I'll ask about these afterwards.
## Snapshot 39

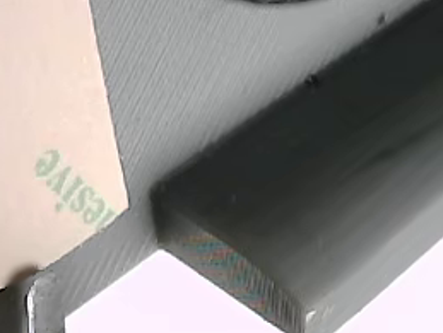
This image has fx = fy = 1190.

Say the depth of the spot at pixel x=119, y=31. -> 10.5cm.
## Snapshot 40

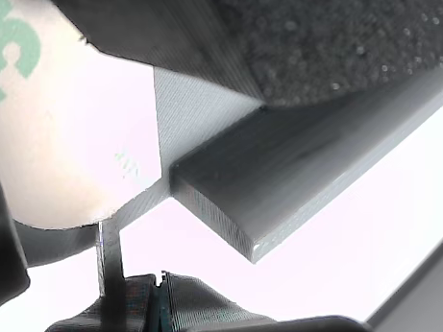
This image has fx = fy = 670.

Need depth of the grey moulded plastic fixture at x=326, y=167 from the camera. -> 12.2cm.
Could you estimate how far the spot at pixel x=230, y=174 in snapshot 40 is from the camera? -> 11.8cm.
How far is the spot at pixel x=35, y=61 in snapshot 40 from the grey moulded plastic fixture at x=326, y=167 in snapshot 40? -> 6.1cm.
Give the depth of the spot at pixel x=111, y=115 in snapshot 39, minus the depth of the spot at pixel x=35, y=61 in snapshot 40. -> 3.0cm.
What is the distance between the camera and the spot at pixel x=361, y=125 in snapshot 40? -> 12.9cm.
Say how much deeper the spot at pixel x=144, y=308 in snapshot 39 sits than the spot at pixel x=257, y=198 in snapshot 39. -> 9.0cm.
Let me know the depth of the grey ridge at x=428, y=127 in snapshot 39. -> 12.5cm.
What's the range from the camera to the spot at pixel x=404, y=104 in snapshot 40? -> 13.6cm.
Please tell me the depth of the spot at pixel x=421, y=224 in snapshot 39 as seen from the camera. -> 11.8cm.
